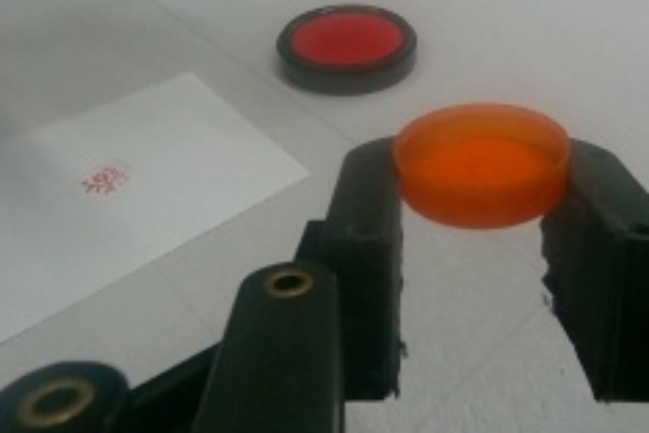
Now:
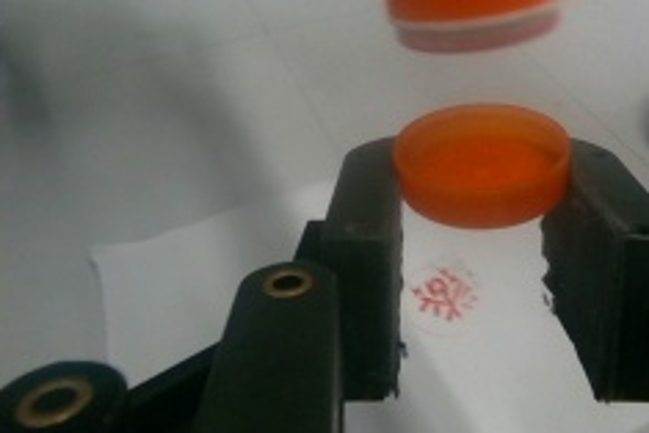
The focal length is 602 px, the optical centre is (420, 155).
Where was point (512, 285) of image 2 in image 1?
[156, 167]
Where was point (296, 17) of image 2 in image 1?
[0, 29]
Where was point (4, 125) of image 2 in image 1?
out of view
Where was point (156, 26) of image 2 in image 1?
out of view
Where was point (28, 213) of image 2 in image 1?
out of view
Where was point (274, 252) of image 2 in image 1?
out of view
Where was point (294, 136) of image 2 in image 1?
out of view
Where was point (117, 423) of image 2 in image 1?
on the gripper
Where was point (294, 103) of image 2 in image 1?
out of view
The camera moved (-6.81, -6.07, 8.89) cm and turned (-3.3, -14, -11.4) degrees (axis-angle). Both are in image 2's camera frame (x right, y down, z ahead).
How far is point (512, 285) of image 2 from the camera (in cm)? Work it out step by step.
Match in image 1: (156, 167)
Lens distortion: small
Without the rotation = (156, 167) rotated by (3.3, 14, 11.4) degrees = (322, 98)
Parallax in x = 322 - 512 = -190 px
Pixels from centre = 322 - 420 = -98 px
Depth = (focal length · move right - pixels from centre · move ahead) / parallax = (602 · (-6.81) - (-98) · 8.89) / (-190) = (-4099.62 - (-871.22)) / (-190) = -3228.4 / (-190) = 17.0 cm
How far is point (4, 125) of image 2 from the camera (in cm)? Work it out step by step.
Match in image 1: out of view, so can't triangulate
Estimated depth ≈ 21.4 cm
